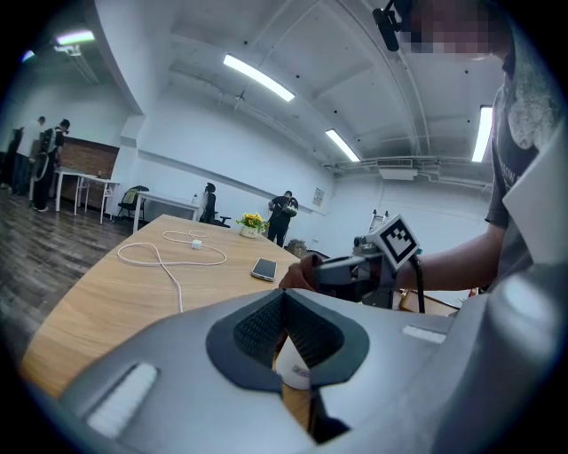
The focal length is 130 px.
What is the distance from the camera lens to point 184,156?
2.193 metres

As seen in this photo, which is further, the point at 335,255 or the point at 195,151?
the point at 335,255

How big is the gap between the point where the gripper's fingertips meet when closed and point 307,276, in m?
0.103

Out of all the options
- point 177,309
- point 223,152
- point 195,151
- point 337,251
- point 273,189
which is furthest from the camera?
point 337,251

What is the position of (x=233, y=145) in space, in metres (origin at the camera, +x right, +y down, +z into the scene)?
(-1.125, -1.797, 2.689)

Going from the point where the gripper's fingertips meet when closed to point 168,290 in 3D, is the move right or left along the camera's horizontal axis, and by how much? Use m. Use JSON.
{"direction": "left", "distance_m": 0.249}

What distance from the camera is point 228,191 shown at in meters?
2.961

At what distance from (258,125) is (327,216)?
3.628 m

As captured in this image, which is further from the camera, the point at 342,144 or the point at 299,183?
the point at 299,183

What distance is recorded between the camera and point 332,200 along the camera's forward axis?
4.685 m

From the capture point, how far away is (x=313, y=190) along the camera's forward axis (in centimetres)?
427.2

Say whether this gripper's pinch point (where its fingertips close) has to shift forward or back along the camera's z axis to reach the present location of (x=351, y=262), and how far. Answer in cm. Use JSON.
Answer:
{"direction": "forward", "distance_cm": 6.9}

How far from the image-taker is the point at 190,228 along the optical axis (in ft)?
2.284

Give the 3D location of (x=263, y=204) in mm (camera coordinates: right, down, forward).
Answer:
(-536, -537, 3510)

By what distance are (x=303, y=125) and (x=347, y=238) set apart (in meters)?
3.441

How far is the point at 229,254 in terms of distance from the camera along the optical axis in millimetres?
528

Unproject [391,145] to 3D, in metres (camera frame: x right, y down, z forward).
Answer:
(2.703, -1.964, 2.495)

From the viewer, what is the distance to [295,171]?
3.738 m

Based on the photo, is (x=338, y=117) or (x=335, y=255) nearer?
(x=338, y=117)

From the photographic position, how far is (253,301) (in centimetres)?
8.5

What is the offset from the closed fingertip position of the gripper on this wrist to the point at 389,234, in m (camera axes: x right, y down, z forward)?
(0.146, -0.039, 0.055)

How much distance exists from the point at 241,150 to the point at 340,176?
3572mm

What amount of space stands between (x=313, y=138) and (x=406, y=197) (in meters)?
2.982

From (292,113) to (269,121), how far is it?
0.604 m

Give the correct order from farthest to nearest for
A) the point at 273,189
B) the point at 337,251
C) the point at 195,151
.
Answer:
the point at 337,251, the point at 273,189, the point at 195,151

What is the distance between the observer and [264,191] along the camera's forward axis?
338.4cm

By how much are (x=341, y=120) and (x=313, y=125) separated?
66.8 centimetres
